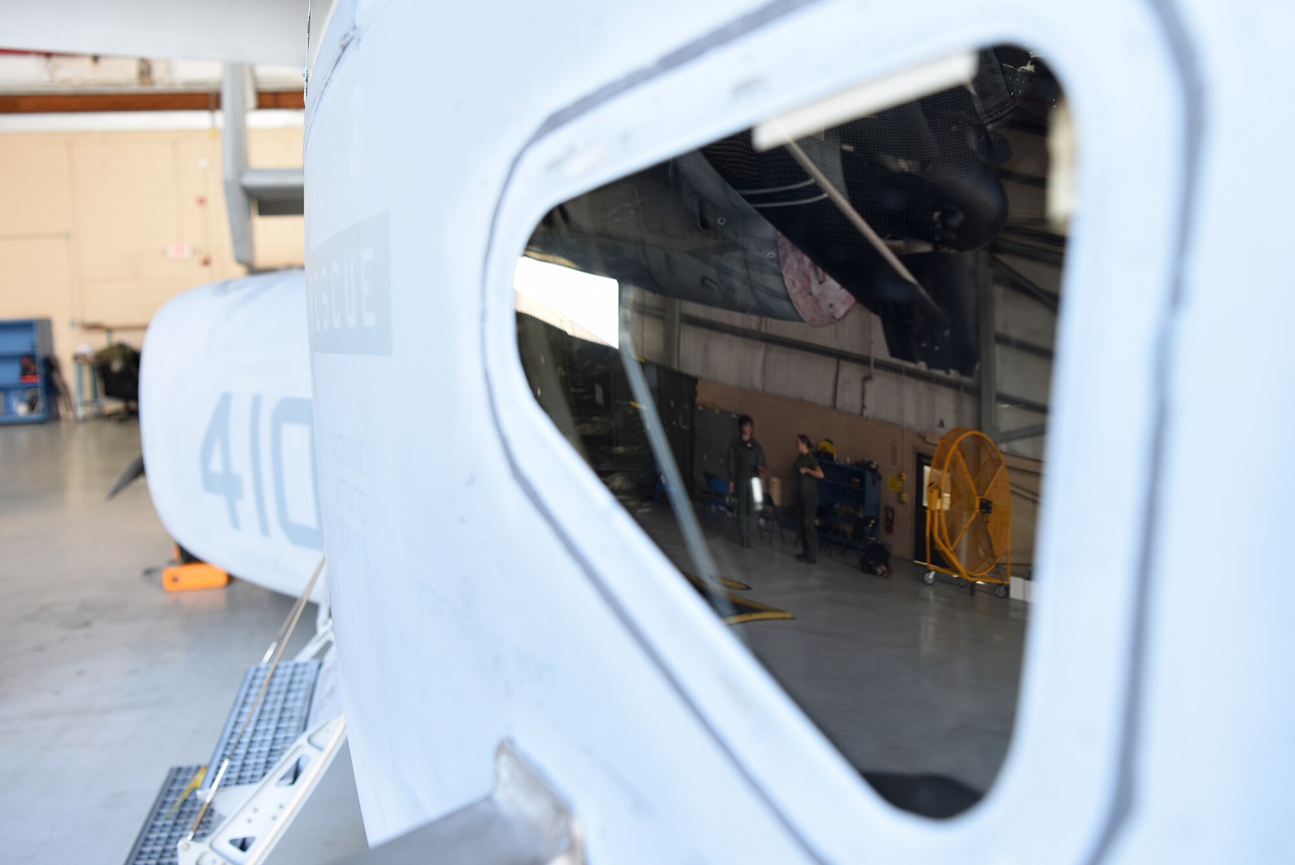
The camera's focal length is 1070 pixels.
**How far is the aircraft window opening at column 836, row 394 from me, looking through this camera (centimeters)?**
Estimated at 80.2 centimeters.

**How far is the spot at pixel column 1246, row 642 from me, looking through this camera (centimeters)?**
Estimated at 33.9 centimeters.

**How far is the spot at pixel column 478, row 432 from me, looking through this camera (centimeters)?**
Estimated at 52.7 centimeters.

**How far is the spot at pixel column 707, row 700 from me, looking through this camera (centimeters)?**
Estimated at 43.5 centimeters.

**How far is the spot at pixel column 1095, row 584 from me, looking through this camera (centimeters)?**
Estimated at 35.0 centimeters.

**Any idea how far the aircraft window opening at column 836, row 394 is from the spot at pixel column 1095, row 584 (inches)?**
Around 18.1 inches.

